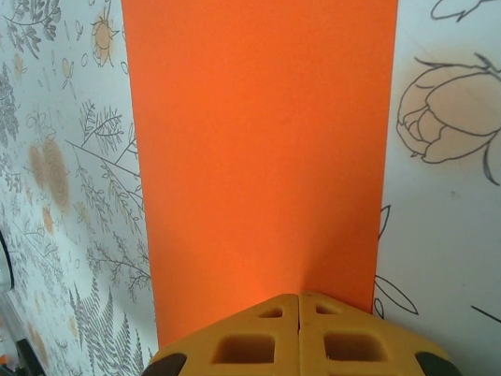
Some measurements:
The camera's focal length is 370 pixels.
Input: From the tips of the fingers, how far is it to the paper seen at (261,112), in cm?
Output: 5
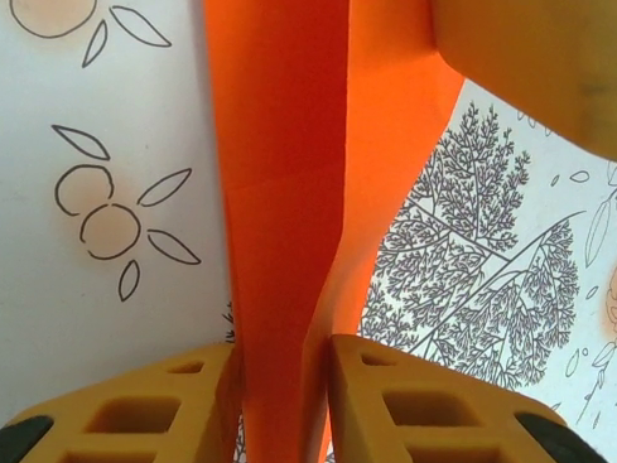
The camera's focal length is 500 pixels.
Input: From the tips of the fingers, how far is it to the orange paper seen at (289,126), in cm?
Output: 4
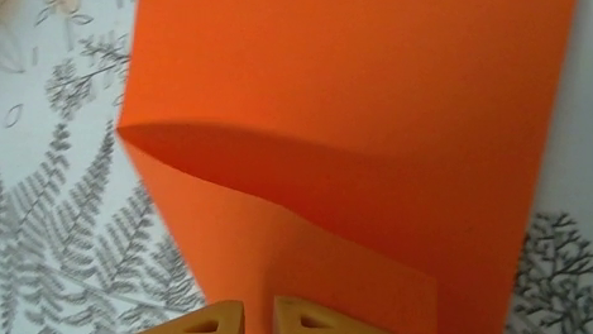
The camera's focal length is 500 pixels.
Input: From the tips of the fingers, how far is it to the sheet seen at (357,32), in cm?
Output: 6
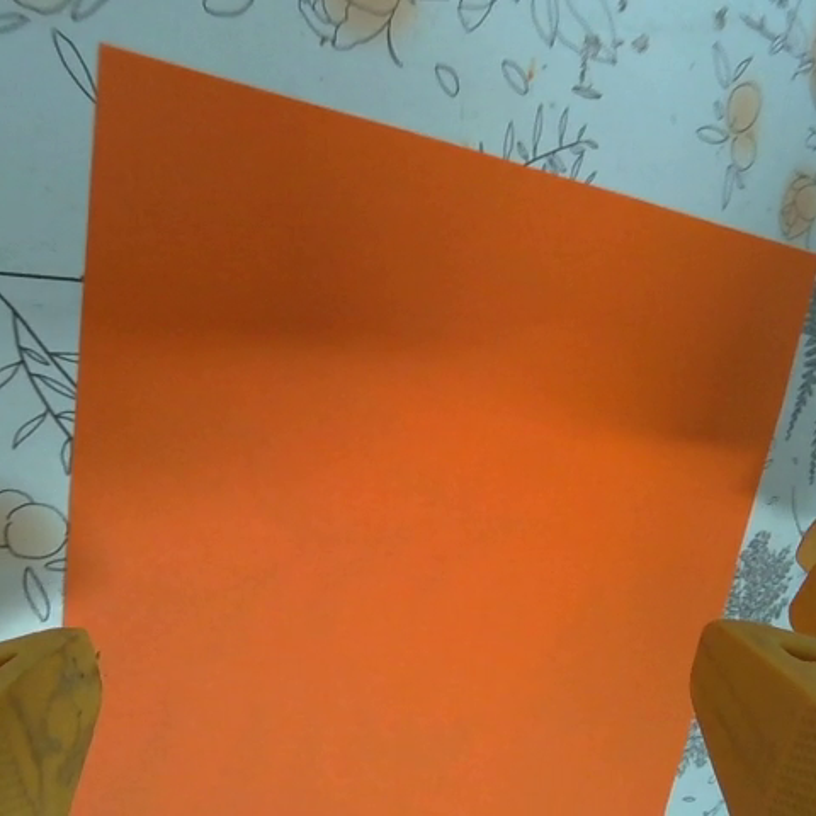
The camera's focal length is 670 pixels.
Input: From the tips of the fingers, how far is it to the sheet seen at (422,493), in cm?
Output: 5
